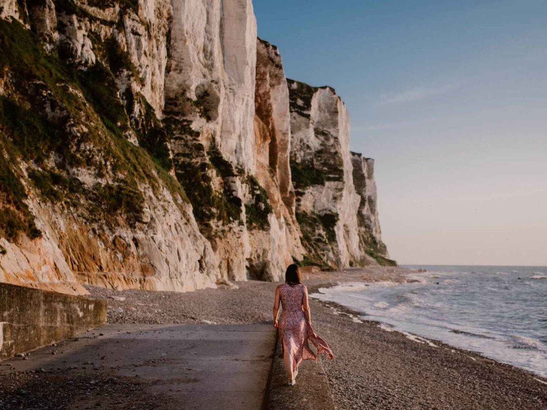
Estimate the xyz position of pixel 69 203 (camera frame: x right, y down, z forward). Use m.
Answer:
(-6.82, -0.05, 15.38)

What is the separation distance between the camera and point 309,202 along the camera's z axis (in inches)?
2604

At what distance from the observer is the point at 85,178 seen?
54.3ft

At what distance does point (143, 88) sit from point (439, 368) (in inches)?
830

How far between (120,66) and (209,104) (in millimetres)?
9366

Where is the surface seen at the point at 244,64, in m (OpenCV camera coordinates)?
(-2.43, -11.91, 38.52)

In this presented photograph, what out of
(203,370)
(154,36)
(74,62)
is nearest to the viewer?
(203,370)

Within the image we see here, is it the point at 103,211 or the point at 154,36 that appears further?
the point at 154,36

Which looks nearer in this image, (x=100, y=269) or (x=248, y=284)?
(x=100, y=269)

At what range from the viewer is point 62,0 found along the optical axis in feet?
66.6

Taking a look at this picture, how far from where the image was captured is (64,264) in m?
12.7

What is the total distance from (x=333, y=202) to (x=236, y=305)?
52481 millimetres

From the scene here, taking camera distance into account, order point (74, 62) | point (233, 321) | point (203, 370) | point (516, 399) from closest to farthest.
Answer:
point (203, 370)
point (516, 399)
point (233, 321)
point (74, 62)

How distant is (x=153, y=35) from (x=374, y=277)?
3906 cm

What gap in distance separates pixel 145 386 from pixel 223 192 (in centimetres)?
2694

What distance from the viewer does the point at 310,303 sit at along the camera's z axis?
24.3 m

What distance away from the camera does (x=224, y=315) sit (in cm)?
1386

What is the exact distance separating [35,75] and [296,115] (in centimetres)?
5471

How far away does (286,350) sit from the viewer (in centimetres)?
507

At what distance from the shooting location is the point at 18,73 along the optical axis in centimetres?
1582

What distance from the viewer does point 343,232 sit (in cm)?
7311

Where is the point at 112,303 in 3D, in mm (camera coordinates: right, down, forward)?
(-4318, 2666, 12273)

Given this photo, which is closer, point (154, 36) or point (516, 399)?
point (516, 399)
